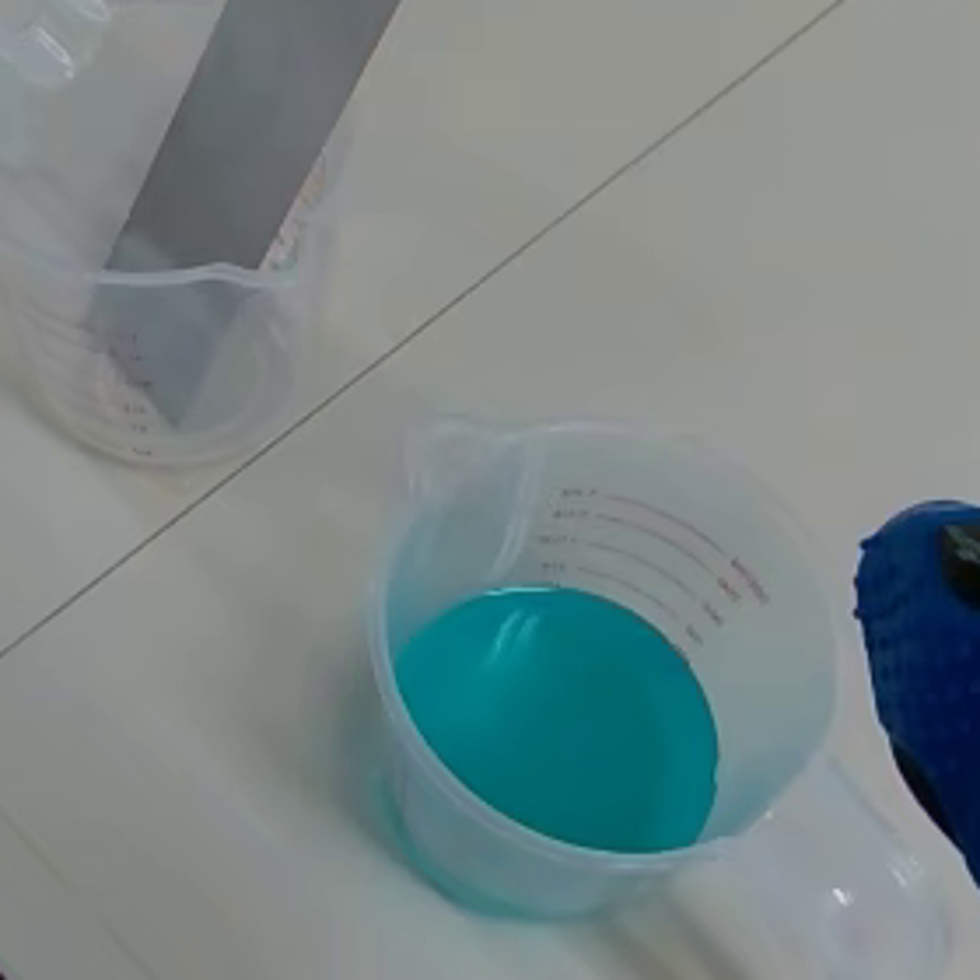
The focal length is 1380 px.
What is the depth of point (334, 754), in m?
0.335
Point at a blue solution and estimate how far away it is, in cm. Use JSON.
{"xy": [561, 708], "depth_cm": 32.8}
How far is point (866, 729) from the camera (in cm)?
35.2
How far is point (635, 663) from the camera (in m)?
0.331
